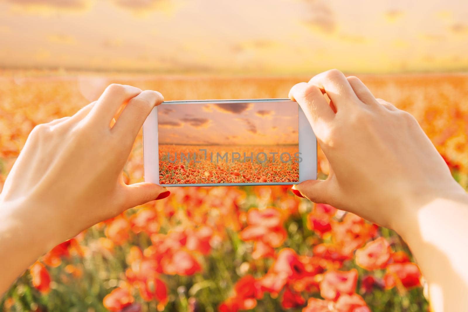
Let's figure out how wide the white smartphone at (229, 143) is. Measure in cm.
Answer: 6.7 cm.
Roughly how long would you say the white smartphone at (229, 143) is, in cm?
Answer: 13.8 cm.
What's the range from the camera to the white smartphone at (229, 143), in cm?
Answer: 45.8 cm.
